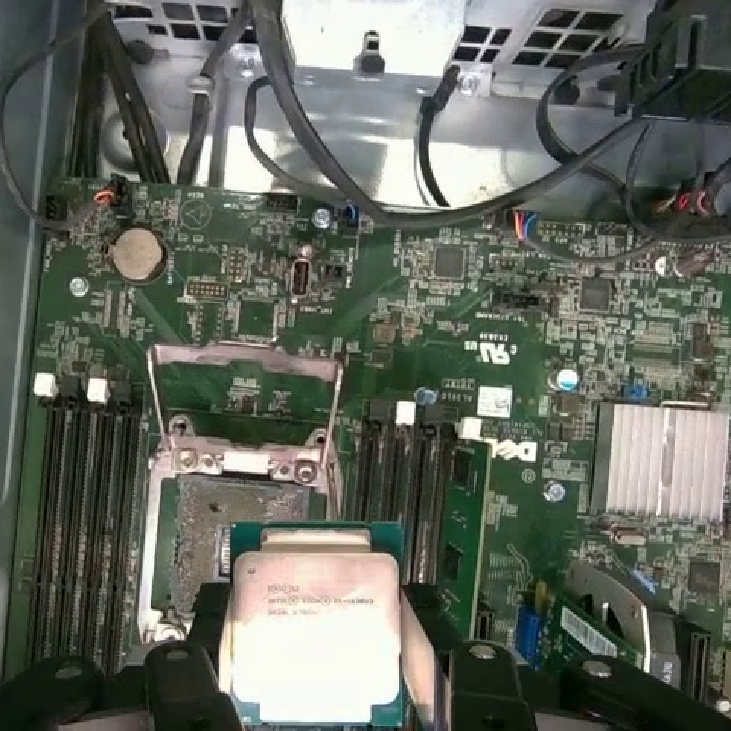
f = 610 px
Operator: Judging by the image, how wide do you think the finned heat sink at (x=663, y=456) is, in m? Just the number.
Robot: 0.05
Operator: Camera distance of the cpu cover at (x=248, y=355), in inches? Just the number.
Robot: 9
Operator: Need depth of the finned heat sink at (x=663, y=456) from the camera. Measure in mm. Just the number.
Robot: 224
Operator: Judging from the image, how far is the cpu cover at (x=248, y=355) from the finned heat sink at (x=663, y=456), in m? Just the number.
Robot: 0.16
